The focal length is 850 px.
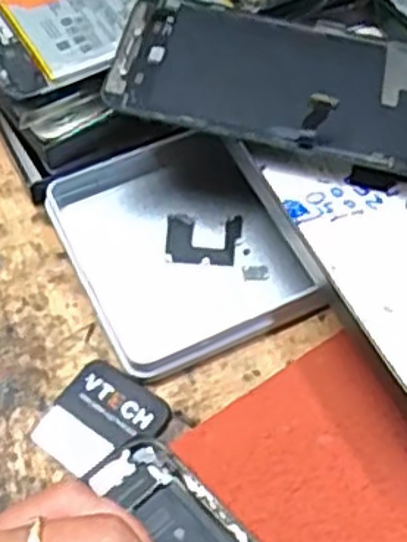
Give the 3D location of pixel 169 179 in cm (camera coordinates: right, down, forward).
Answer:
(-1.6, -4.2, 39.5)

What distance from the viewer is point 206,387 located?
0.34 meters

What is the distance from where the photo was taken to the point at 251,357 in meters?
0.34

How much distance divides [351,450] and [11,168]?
0.20m

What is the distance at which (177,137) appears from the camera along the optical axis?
15.04 inches

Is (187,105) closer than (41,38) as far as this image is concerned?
Yes

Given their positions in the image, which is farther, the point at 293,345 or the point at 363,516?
the point at 293,345

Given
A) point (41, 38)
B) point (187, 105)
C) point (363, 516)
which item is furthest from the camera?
point (41, 38)

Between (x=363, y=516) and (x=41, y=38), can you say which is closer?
(x=363, y=516)

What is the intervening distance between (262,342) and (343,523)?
0.08 m

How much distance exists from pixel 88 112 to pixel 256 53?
0.08 m

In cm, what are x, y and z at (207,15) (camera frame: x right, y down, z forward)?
(0.2, -11.3, 37.4)

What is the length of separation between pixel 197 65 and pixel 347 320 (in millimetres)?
123

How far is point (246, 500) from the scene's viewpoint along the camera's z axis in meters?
0.31

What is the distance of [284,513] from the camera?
30.8 cm

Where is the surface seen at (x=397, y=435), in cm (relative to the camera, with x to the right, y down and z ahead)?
(7.3, 6.2, 32.3)

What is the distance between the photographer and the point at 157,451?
1.033ft

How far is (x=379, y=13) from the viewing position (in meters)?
0.39

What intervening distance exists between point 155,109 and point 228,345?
0.10 m

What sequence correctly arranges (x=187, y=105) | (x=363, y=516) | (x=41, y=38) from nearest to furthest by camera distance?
1. (x=363, y=516)
2. (x=187, y=105)
3. (x=41, y=38)

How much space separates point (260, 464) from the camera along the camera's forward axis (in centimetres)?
31.7

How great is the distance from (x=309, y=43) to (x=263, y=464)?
0.18m

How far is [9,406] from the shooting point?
333mm
